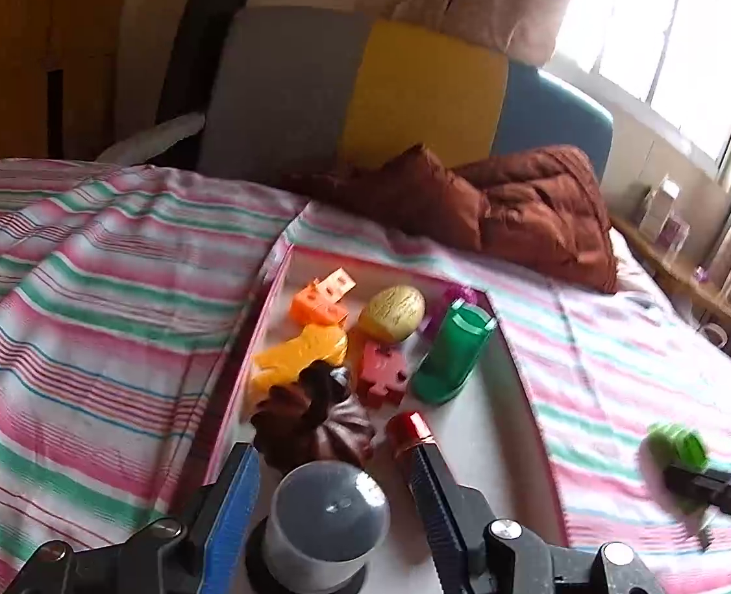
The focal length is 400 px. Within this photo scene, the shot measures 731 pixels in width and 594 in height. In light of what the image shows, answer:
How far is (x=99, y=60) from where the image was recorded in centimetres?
94.7

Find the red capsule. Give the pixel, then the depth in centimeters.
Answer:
[409, 428], 21.3 centimeters

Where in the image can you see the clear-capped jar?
[321,535]

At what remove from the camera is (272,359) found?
0.760ft

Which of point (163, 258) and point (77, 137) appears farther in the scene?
point (77, 137)

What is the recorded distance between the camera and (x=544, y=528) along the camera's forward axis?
18.5 centimetres

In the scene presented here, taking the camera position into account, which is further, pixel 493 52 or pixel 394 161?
pixel 493 52

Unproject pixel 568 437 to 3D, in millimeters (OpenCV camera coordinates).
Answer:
(168, 108, 281)

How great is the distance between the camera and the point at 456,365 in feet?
0.885

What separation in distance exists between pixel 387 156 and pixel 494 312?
75.3 cm

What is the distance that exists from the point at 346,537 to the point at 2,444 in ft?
0.677

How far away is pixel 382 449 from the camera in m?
0.224

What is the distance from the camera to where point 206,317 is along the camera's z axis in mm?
288

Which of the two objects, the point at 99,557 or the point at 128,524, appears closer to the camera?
the point at 99,557

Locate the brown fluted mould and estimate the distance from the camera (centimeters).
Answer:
(315, 428), 18.2 centimeters

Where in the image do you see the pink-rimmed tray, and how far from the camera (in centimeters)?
(521, 406), 25.7 centimeters

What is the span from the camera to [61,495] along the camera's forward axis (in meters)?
0.141

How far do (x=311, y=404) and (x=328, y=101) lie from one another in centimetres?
93.3

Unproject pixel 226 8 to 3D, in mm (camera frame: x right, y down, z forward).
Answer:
(-368, -843, 873)

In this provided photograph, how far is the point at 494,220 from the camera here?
1.692ft

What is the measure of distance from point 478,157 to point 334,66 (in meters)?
0.437
